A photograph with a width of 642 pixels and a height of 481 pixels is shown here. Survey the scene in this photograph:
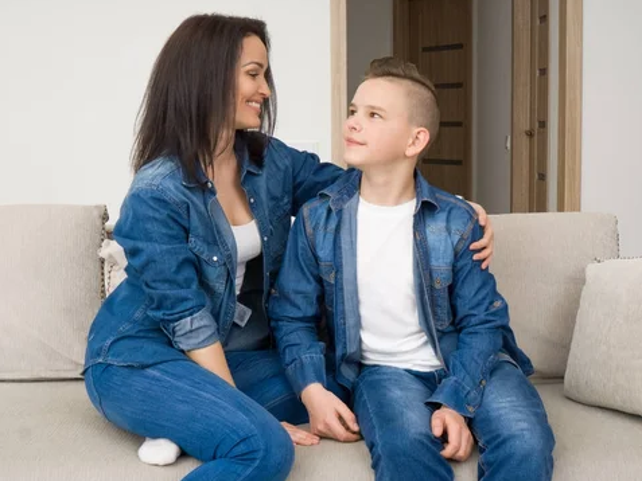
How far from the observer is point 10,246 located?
7.91 ft

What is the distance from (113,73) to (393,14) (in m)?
4.05

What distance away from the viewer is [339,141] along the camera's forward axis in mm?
4679

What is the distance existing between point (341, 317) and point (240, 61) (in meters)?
0.54

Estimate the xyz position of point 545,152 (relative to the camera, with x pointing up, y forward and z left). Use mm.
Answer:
(451, 5425, -1149)

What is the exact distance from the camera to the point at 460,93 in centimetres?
785

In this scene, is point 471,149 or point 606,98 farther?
point 471,149

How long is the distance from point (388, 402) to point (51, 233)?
93 cm

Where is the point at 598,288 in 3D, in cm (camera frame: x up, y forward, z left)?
(-10, 222, -58)

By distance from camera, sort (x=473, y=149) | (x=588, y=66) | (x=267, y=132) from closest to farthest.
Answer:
(x=267, y=132), (x=588, y=66), (x=473, y=149)

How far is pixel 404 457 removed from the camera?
1793 mm

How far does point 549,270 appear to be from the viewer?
239 centimetres

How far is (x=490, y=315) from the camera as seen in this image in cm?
209

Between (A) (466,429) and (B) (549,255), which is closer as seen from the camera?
(A) (466,429)

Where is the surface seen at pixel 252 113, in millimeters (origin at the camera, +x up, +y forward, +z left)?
(254, 2133, 137)

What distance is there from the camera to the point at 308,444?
197 centimetres

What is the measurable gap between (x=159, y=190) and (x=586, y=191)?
326cm

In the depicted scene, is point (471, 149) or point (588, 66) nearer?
point (588, 66)

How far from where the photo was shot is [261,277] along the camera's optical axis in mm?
2231

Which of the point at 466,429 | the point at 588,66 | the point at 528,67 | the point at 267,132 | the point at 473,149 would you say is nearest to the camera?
the point at 466,429

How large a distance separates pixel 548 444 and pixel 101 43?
3272 millimetres

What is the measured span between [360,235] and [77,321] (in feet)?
2.29

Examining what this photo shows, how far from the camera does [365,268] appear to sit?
2.11 metres
